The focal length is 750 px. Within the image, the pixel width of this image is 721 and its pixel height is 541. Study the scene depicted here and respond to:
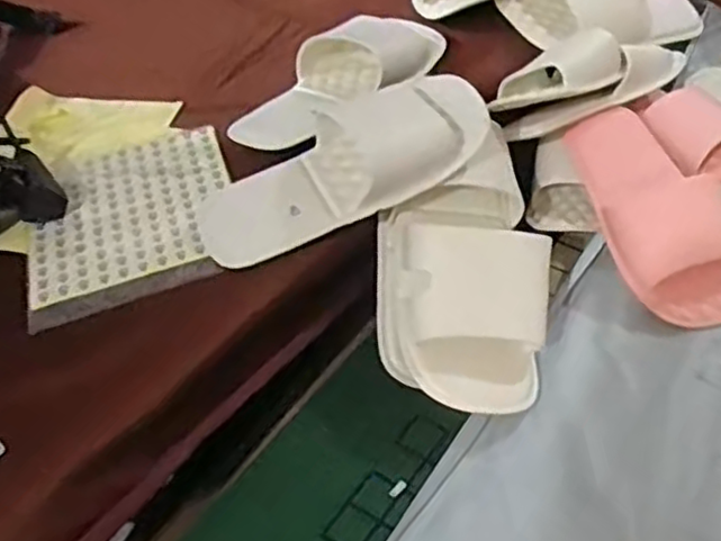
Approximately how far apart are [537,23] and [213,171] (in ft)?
1.164

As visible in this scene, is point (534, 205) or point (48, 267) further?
point (534, 205)

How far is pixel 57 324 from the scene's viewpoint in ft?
1.828

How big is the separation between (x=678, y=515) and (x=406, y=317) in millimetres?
239

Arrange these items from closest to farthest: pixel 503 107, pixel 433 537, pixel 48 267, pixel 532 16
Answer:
pixel 433 537 < pixel 48 267 < pixel 503 107 < pixel 532 16

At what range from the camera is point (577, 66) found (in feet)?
2.103

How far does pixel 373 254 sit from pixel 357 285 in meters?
0.027

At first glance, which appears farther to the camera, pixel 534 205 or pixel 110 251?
pixel 534 205

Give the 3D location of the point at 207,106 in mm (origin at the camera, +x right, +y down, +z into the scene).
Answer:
(-140, -155, 738)

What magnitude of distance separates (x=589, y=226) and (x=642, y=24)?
272mm

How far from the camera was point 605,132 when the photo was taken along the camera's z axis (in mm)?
670

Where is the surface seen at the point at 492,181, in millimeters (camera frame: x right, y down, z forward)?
(110, -74, 613)

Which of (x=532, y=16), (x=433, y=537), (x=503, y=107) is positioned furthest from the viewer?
(x=532, y=16)

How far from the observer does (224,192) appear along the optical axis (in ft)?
2.014

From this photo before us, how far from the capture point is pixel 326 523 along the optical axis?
0.531 m

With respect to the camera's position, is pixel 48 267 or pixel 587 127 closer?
pixel 48 267

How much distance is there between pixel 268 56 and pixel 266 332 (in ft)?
1.110

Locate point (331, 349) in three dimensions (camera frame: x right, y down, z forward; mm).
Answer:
(-21, 64, 615)

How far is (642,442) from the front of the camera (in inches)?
20.90

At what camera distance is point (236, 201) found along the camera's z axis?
59.8 centimetres

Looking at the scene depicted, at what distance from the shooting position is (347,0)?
0.844 m

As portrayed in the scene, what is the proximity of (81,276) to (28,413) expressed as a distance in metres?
0.114

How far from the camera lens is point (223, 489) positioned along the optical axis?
1.886ft
